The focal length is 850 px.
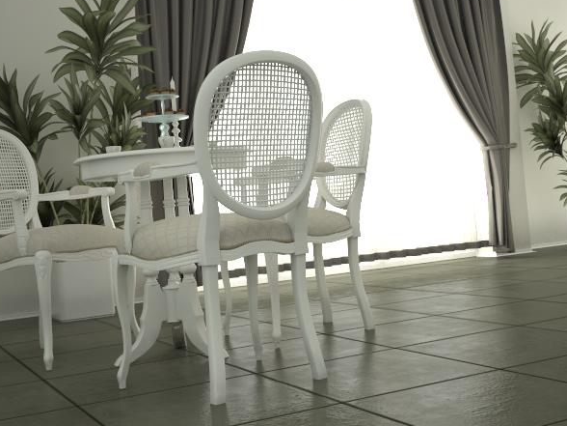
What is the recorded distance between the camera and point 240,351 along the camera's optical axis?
3.55 meters

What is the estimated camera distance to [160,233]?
2791 mm

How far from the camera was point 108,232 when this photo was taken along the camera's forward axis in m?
3.84

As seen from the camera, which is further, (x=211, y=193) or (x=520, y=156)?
(x=520, y=156)

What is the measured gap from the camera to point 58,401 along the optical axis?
288 centimetres

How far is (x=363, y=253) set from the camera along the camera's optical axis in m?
6.72

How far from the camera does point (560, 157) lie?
26.6 ft

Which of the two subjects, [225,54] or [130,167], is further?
[225,54]

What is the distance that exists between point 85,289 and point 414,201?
283 centimetres

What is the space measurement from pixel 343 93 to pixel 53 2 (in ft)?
7.40

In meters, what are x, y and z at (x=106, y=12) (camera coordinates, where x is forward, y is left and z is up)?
(4.95, 1.03, 1.17)

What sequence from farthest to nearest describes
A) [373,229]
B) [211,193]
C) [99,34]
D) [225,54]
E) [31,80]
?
[373,229] → [225,54] → [31,80] → [99,34] → [211,193]

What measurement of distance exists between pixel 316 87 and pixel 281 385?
971 mm

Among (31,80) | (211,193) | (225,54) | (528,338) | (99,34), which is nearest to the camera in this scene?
(211,193)

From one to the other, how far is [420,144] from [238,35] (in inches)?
72.6

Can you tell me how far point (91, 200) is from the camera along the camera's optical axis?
17.9 feet

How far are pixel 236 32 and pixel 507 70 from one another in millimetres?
2744

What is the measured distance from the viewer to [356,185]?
385 cm

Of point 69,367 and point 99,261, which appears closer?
point 69,367

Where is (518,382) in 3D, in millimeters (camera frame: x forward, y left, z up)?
(2537, -697, -500)

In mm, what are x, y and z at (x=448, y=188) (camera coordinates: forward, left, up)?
(7009, -1372, 200)

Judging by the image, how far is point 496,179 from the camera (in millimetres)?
6990

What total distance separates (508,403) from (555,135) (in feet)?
18.3
